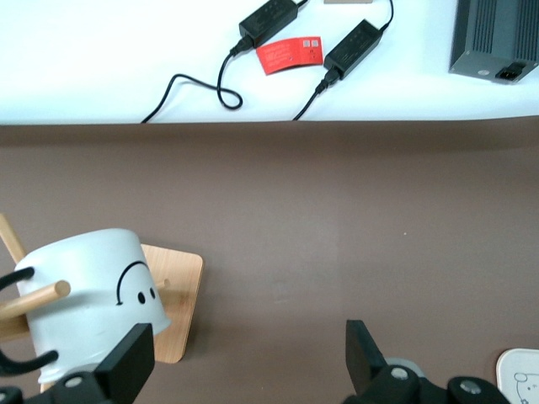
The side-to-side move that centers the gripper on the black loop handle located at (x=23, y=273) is 15.6 cm left.
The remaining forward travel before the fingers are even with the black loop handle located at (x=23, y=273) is 5.3 cm.
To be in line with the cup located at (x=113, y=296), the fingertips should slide 10.2 cm left.
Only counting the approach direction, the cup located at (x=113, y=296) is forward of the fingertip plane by 6.5 cm.
